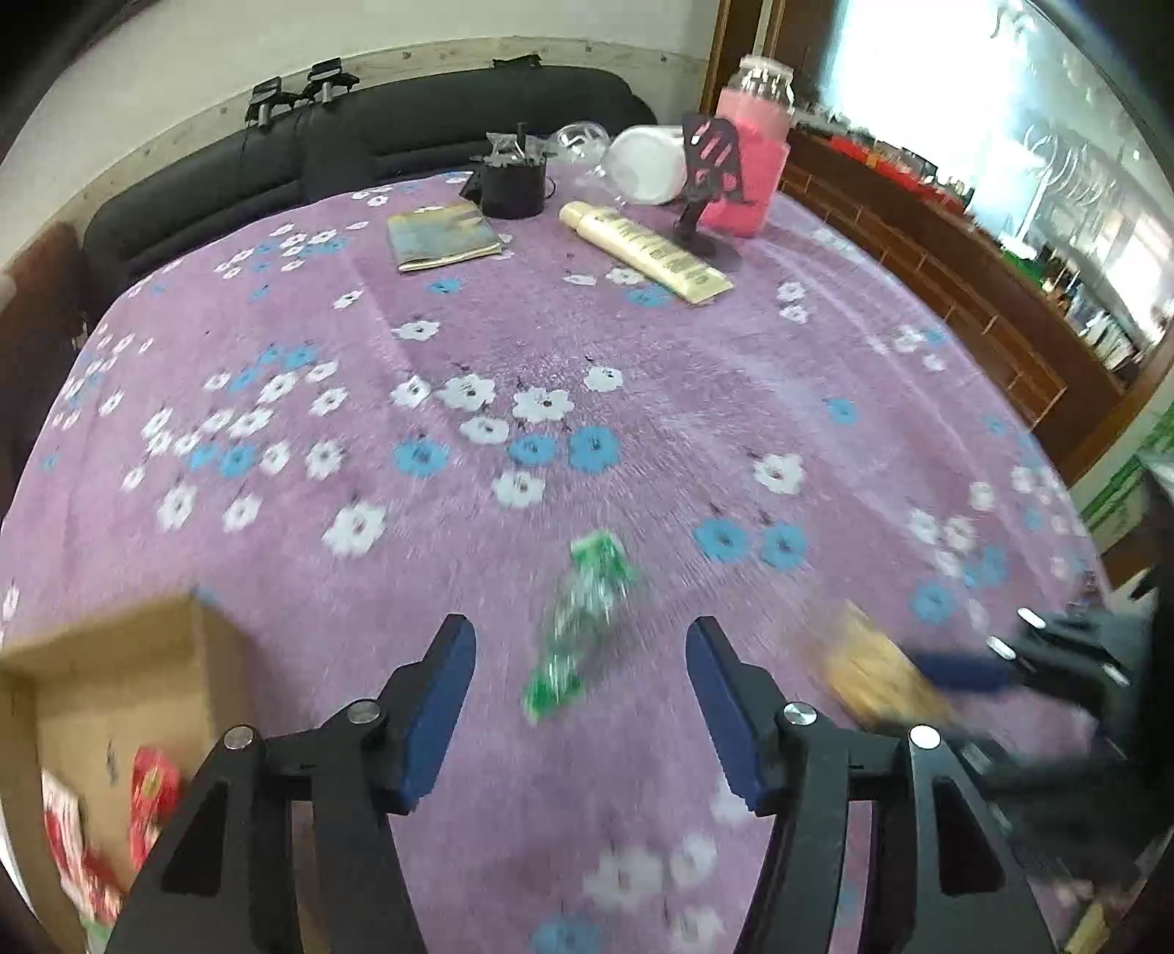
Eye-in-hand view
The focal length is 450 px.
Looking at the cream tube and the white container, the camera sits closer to the cream tube.
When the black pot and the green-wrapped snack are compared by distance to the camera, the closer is the green-wrapped snack.
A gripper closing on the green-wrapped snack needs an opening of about 22 millimeters.
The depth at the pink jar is 279 millimeters.
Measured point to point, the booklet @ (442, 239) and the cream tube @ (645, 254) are 155 millimeters apart.
